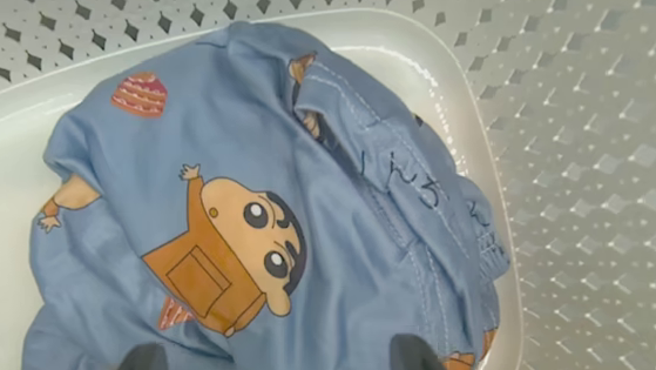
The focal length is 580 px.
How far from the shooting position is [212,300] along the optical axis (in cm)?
16.7

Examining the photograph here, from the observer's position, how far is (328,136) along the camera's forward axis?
17.8cm

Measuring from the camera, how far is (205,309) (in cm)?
16.6

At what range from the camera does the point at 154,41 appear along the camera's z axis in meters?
0.203

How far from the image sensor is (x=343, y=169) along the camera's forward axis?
17.7cm

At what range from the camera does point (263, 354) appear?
6.40 inches

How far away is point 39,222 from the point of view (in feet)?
0.582

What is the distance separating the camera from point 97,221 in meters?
0.177
